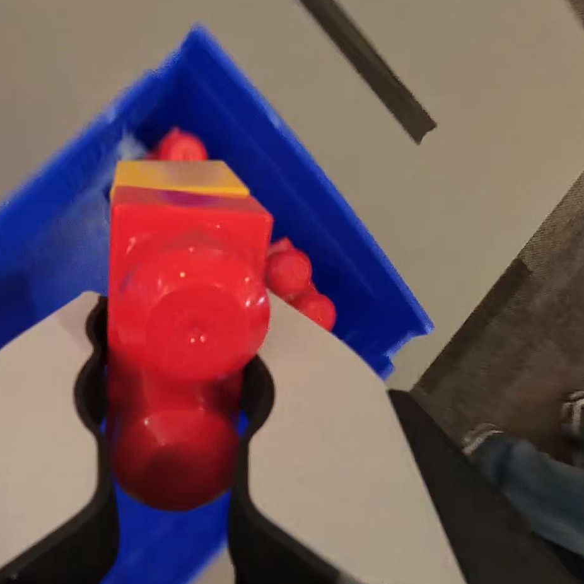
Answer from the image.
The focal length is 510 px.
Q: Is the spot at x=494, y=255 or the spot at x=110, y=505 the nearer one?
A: the spot at x=110, y=505
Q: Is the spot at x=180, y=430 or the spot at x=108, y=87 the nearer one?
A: the spot at x=180, y=430
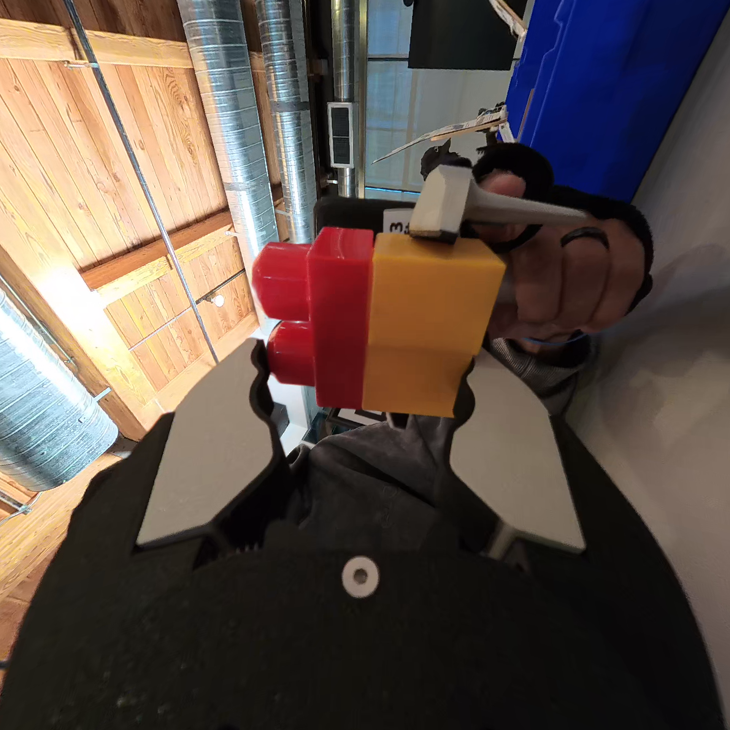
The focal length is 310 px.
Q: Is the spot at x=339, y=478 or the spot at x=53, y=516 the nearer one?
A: the spot at x=339, y=478
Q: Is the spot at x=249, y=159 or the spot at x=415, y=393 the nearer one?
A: the spot at x=415, y=393
